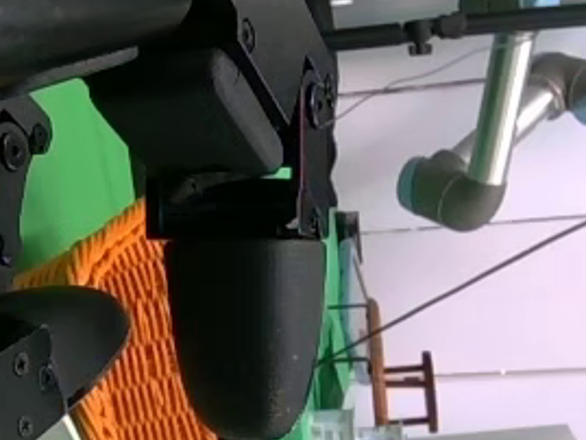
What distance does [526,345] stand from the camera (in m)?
2.177

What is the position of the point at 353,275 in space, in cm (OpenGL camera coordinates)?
(12.7, -12.1, -185.7)

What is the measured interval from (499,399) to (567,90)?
0.834 meters

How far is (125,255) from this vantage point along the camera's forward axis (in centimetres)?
47.3

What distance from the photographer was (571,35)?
186.4 cm

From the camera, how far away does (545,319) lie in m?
2.166

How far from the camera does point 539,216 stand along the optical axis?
2169 millimetres

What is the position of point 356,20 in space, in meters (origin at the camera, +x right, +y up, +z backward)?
(0.125, 0.408, -1.790)

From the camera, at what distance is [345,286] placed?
1745mm

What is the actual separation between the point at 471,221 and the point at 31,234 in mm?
1282

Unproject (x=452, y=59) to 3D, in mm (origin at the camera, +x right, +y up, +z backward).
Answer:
(364, 370, -2042)

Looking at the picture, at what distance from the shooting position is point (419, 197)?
1716 mm

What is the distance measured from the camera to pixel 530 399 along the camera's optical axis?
221.6 centimetres

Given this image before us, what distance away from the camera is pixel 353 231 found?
1.917 metres
